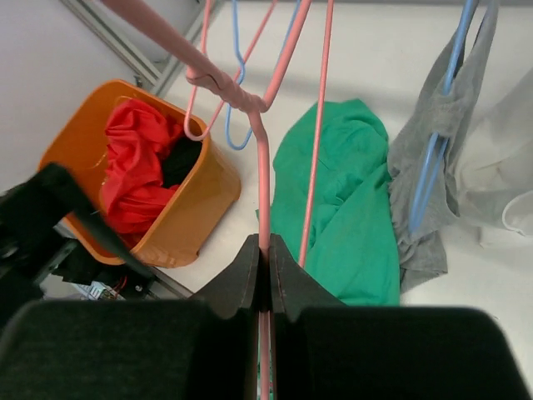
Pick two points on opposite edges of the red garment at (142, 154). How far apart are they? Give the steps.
Physical size: about 24.2 cm
Opposite edges: (136, 232), (146, 104)
Size in the image = sqrt((146 - 136)^2 + (232 - 104)^2) = 128 px
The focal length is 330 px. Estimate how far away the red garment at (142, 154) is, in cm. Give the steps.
Depth = focal length * physical size / size in the image = 330 * 24.2 / 128 = 62.4 cm
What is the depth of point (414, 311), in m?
0.033
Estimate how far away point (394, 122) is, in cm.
57.7
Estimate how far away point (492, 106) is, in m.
0.521
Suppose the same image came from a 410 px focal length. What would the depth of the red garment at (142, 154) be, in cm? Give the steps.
Depth = focal length * physical size / size in the image = 410 * 24.2 / 128 = 77.5 cm
